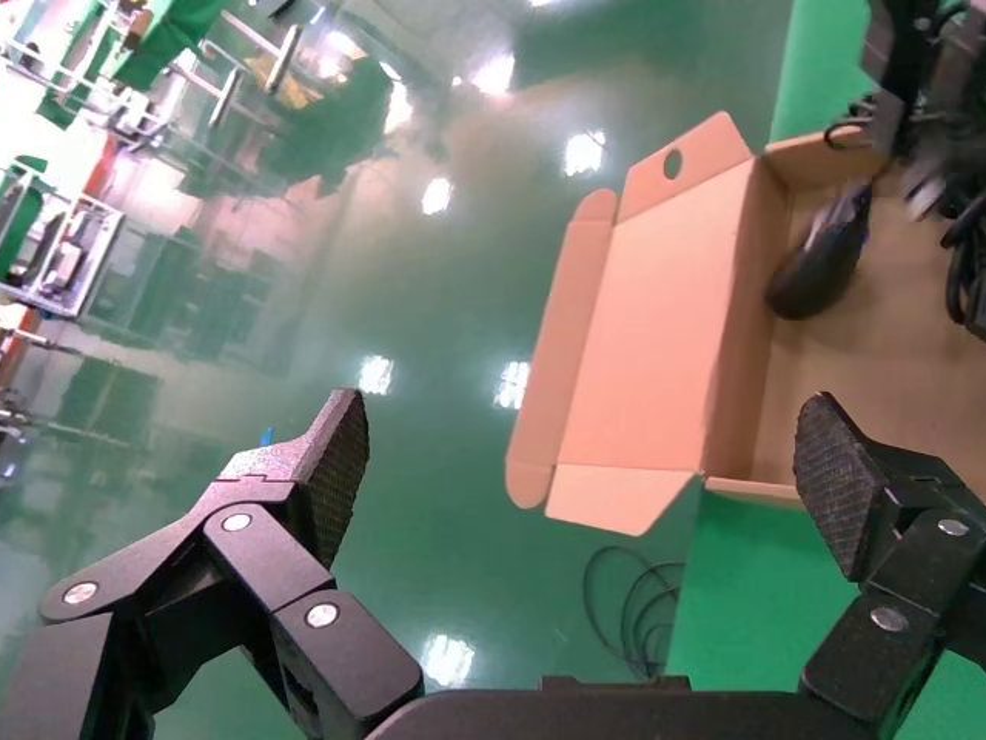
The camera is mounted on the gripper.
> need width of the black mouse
approximately 3.6 cm
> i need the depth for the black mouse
approximately 43.5 cm
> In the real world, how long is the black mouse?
approximately 9.4 cm
